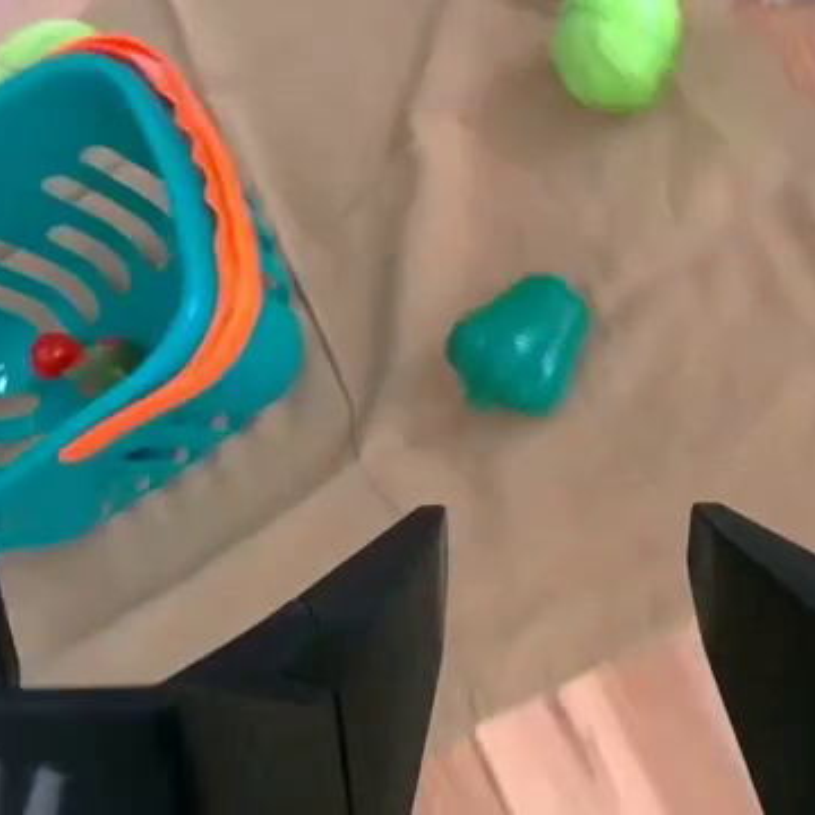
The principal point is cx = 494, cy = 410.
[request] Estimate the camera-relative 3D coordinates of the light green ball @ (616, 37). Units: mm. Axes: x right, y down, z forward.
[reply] 42, -137, 270
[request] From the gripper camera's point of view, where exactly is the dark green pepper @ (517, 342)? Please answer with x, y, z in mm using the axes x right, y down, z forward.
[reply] 5, -23, 261
